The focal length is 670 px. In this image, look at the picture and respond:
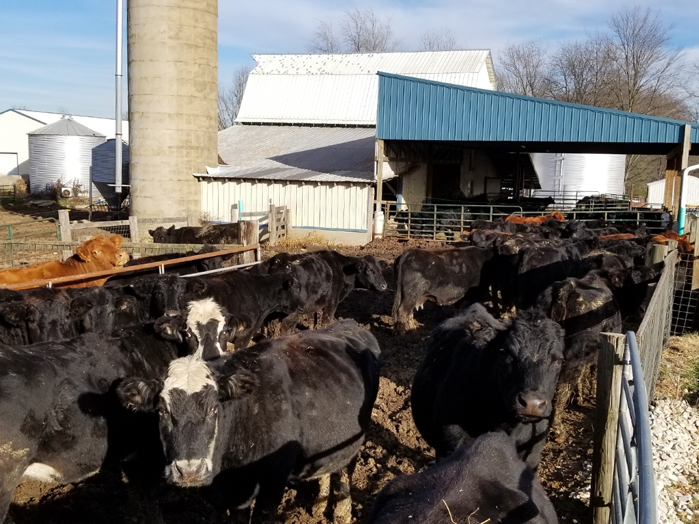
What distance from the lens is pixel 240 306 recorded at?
342 inches

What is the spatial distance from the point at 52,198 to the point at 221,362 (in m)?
42.3

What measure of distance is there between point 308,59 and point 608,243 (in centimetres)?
2858

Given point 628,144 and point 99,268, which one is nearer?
point 99,268

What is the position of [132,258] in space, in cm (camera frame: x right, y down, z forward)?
(-396, -7, 1227)

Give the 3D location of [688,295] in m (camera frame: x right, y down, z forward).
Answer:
(5.33, 0.52, 10.45)

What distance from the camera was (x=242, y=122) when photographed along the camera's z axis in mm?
35216

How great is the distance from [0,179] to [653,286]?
166 feet

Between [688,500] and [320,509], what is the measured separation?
275 cm

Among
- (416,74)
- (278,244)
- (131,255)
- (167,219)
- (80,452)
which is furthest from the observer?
(416,74)

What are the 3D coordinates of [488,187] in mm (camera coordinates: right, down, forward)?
(7135, -3854, 34304)

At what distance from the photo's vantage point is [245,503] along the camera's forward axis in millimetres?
4449

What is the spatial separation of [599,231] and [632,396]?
13.8m

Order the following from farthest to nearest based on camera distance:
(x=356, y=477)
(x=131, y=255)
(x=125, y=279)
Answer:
(x=131, y=255) → (x=125, y=279) → (x=356, y=477)

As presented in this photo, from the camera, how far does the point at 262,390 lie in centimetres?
458

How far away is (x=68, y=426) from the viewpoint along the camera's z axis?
454cm

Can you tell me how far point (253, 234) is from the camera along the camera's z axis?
48.0 ft

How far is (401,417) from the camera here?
690 cm

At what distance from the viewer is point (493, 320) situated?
5.50 metres

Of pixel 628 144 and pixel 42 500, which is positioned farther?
pixel 628 144

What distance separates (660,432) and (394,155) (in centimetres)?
1865

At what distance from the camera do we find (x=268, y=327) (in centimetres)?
999

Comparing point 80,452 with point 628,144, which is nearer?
point 80,452
